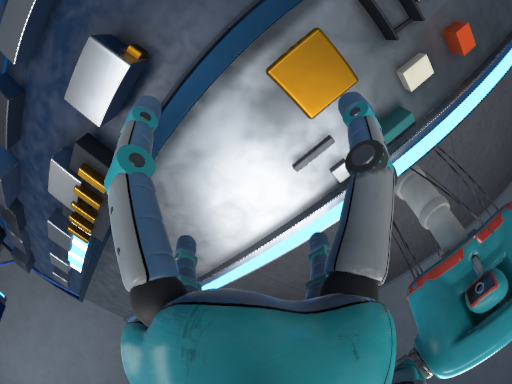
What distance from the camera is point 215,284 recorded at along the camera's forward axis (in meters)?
0.576

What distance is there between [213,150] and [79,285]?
3.130 ft

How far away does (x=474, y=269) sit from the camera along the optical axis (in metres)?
0.282

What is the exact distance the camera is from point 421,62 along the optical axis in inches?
8.82

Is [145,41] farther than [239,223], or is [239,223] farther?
[239,223]

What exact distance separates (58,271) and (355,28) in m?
1.148

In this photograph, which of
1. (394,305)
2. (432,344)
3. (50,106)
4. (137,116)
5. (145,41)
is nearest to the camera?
(137,116)

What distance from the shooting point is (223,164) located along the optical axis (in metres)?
0.369

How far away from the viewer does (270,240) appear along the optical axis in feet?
1.538

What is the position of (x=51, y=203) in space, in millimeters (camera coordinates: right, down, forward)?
(-526, 30, 355)

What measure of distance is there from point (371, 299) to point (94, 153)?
1.187 ft

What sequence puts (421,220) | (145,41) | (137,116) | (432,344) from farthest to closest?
(421,220), (432,344), (145,41), (137,116)

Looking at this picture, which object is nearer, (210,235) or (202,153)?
(202,153)

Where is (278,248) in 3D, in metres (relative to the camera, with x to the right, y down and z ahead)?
(0.052, 0.130, 0.469)

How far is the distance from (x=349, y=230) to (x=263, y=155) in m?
0.320

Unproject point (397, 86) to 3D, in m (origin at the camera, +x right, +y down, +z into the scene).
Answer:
(0.248, -0.185, 0.276)

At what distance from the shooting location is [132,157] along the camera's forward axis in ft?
0.189

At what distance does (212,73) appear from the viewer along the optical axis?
21.8cm

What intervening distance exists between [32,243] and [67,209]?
562 mm

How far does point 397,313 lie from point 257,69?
3.818 m

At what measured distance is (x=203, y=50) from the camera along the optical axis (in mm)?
213

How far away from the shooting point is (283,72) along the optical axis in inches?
8.60
